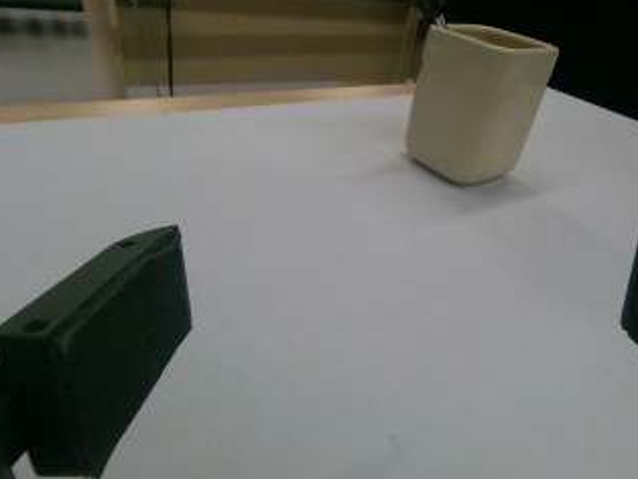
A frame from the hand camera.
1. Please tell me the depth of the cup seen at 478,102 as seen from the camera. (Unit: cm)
About 31.6 cm.
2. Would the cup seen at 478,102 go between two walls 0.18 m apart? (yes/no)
Yes.
